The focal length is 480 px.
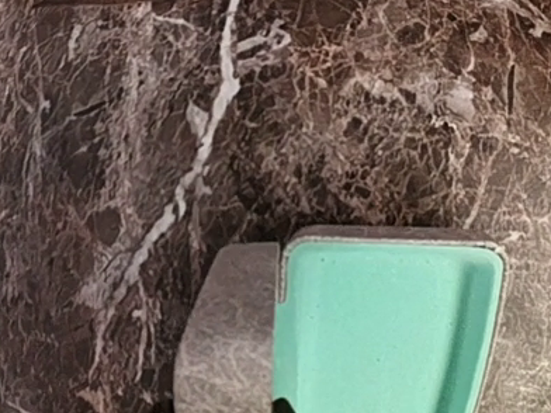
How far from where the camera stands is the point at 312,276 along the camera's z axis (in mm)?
148

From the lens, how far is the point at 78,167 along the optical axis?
0.191 meters

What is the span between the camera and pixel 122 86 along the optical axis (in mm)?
182

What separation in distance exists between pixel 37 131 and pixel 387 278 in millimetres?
158

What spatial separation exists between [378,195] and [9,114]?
0.545ft

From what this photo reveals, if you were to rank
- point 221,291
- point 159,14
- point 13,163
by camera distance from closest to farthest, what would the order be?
point 221,291 < point 159,14 < point 13,163

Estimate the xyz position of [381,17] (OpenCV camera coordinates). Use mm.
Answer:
(39, -65, 159)

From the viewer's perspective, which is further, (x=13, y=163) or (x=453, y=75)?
(x=13, y=163)

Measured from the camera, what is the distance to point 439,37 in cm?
15.5

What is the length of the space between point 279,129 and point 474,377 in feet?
0.355

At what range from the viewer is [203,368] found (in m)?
0.079

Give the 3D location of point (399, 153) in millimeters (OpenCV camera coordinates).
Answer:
(43, -18, 163)

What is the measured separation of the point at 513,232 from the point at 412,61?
2.74 inches

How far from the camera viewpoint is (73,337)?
201 mm

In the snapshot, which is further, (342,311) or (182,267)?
(182,267)

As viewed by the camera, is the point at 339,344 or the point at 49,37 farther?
the point at 49,37

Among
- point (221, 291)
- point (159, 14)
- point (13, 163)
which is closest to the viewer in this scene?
point (221, 291)

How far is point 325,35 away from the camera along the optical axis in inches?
6.45

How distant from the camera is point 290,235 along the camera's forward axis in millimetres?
175

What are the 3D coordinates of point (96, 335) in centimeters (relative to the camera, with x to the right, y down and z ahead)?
(-7.7, 5.8, 19.8)

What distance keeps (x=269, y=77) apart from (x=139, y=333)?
0.116 m

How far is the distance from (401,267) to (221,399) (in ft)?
0.276

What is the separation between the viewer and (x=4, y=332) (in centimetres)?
21.1
